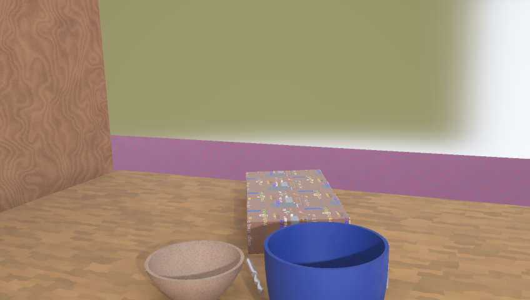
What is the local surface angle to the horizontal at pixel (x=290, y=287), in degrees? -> 88
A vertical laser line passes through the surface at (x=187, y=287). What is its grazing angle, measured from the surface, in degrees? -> 22
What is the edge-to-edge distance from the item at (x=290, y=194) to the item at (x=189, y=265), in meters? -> 0.056
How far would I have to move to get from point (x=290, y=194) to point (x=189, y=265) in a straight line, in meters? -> 0.182
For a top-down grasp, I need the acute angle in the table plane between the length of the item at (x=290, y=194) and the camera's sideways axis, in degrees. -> 87
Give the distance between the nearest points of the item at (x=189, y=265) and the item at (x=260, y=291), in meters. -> 0.023
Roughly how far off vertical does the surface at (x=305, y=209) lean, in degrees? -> 90
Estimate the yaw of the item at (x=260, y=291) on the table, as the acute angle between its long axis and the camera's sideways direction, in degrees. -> 78
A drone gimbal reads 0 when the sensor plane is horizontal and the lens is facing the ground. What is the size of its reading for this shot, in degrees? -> 78
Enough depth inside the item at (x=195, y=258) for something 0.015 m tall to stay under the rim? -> yes
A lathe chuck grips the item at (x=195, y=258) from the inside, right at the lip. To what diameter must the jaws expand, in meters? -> 0.078
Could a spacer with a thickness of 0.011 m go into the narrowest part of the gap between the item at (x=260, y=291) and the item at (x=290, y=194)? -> yes
